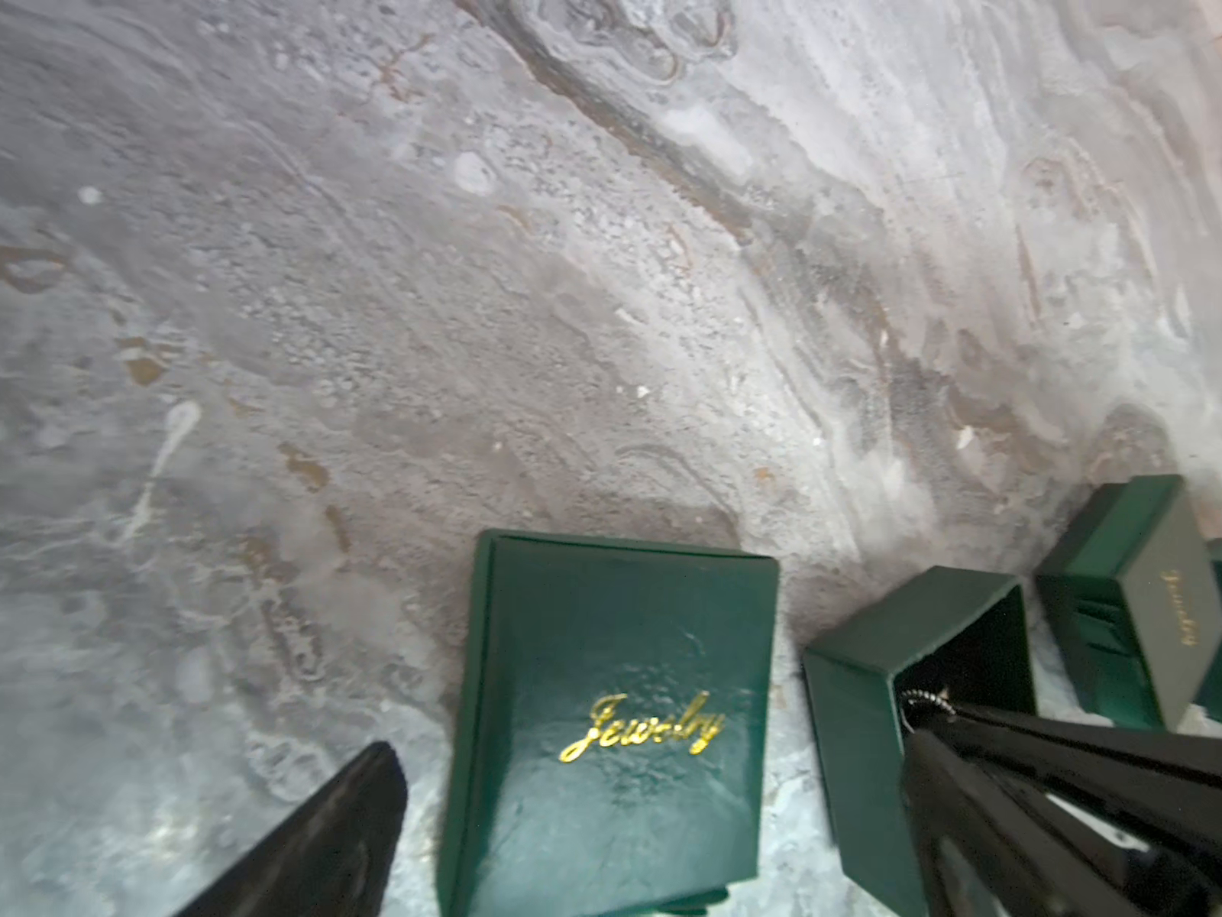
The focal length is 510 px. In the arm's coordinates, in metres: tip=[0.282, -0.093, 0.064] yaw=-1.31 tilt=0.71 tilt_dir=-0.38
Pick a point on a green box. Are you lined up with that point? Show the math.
Green box: pixel (1124, 581)
Spot straight below the gripper: (594, 707)
Error right in the picture ≈ 0.231 m
Error up in the picture ≈ 0.016 m
Picture right, in the arm's axes = (cos(yaw), sin(yaw)) = (cos(-1.31), sin(-1.31)) = (0.258, -0.966)
Picture up, in the arm's axes = (-sin(yaw), cos(yaw)) = (0.966, 0.258)
Move = error right · picture right + error up · picture up = 0.231 · (0.258, -0.966) + 0.016 · (0.966, 0.258) = (0.075, -0.219) m
Goal = tip + move = (0.282, -0.093) + (0.075, -0.219) = (0.357, -0.312) m
Distance to move = √(0.075² + (-0.219)²) = 0.231 m
Lined up (within 0.02 m)? 0.231 ≥ 0.02, so no
